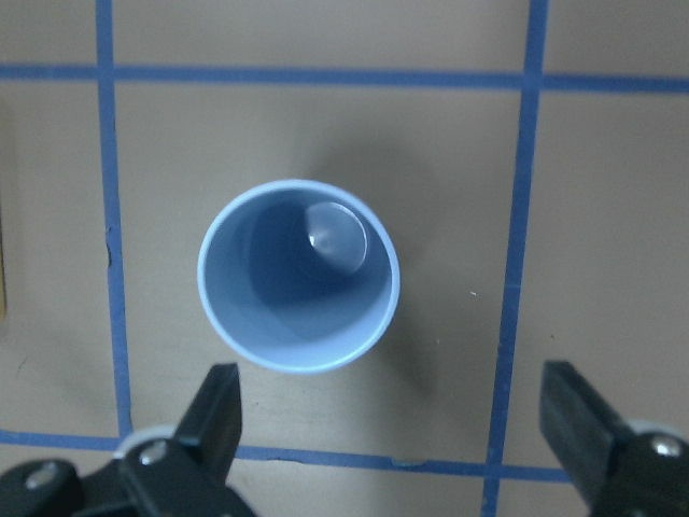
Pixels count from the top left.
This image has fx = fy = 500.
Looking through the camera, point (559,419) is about 0.132 metres away.
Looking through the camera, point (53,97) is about 0.296 metres away.
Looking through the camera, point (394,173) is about 0.290 metres away.
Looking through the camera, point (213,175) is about 0.297 metres away.
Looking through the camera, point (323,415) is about 0.318 metres away.
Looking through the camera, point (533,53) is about 0.273 metres away.
